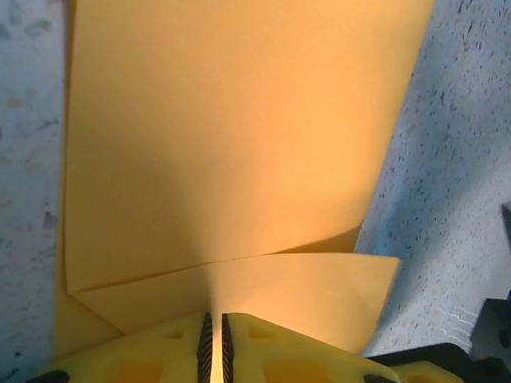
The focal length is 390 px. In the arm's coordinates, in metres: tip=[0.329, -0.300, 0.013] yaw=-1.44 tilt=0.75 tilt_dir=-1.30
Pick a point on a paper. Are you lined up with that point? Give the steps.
Paper: pixel (240, 79)
Where the gripper would land if lowered vertically: (209, 327)
Error right in the image ≈ 0.008 m
Error up in the image ≈ 0.058 m
Image right, in the arm's axes = (cos(yaw), sin(yaw)) = (cos(-1.44), sin(-1.44)) = (0.130, -0.991)
Image up, in the arm's axes = (-sin(yaw), cos(yaw)) = (0.991, 0.130)
Move = error right × image right + error up × image up = 0.008 × (0.130, -0.991) + 0.058 × (0.991, 0.130) = (0.059, 0.000) m
Goal = tip + move = (0.329, -0.300) + (0.059, 0.000) = (0.388, -0.300) m
Length of the move = √(0.059² + 0.000²) = 0.059 m
Lined up (within 0.02 m)? 0.059 ≥ 0.02, so no
